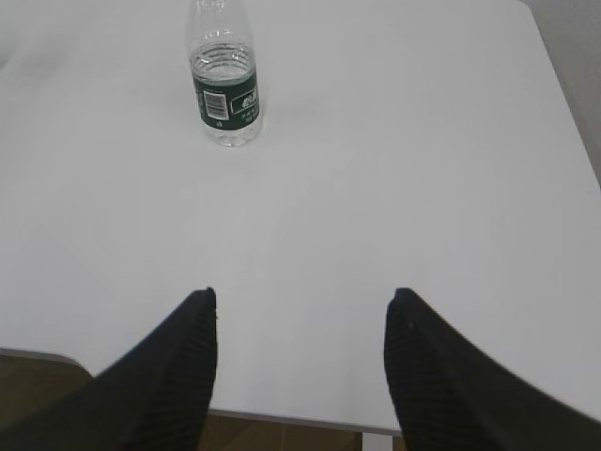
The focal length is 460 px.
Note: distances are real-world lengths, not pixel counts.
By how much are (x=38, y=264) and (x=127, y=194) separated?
3.65 inches

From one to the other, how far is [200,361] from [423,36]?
1.913ft

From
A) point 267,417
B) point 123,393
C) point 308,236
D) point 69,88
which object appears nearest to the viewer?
point 123,393

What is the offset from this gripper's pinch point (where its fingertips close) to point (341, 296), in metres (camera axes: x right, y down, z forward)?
(0.032, 0.045, 0.250)

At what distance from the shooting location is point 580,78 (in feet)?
2.092

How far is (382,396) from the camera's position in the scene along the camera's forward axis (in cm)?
32.4

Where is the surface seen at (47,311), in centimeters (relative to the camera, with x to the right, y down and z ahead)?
(-19.5, 7.9, 35.5)

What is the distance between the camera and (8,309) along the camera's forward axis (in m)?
0.355

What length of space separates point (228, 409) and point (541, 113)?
44.0cm

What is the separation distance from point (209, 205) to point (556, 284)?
0.993 feet

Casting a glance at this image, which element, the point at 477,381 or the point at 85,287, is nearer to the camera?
the point at 477,381

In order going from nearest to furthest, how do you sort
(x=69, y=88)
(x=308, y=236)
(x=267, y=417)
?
(x=267, y=417)
(x=308, y=236)
(x=69, y=88)

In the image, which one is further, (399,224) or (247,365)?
(399,224)

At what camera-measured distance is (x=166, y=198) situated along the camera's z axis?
1.396 ft

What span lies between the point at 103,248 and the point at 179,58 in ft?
0.871

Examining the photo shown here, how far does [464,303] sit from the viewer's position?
1.213 feet

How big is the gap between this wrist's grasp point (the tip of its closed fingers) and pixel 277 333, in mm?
240

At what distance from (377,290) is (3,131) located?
40.2 centimetres

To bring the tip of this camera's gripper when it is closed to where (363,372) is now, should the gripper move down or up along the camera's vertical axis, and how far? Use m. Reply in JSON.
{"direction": "down", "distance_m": 0.093}

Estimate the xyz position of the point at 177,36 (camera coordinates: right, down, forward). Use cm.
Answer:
(-15.5, -21.3, 57.4)

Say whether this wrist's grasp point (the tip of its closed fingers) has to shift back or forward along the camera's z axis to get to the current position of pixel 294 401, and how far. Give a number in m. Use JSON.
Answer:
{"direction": "forward", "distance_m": 0.200}

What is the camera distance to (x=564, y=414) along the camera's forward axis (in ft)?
0.217

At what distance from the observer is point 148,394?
0.237 ft

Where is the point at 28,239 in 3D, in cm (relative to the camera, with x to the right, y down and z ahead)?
(-23.2, 2.6, 39.4)

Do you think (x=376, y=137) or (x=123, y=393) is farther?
(x=376, y=137)

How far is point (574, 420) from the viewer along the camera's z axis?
0.211ft

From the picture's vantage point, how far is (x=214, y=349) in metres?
0.113
